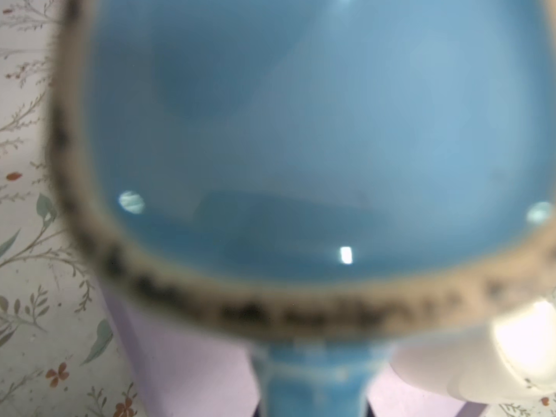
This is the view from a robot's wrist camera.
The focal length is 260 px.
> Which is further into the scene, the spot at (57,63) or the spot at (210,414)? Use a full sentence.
Out of the spot at (57,63) and the spot at (210,414), the one further from the camera is the spot at (57,63).
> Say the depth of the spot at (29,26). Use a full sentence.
The distance from the camera to the spot at (29,26) is 12.1 inches.
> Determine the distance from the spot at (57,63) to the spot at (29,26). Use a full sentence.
The vector from the spot at (57,63) to the spot at (29,26) has a length of 5.0 inches.
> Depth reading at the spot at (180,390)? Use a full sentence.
Looking through the camera, the spot at (180,390) is about 7.6 inches away.
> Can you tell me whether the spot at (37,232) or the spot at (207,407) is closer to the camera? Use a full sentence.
In the comparison between the spot at (37,232) and the spot at (207,407), the closer to the camera is the spot at (207,407).
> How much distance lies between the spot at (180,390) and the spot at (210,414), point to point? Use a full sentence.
Measured point to point, the spot at (180,390) and the spot at (210,414) are 1.0 inches apart.
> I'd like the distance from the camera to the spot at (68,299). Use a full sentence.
Looking through the camera, the spot at (68,299) is about 8.4 inches away.
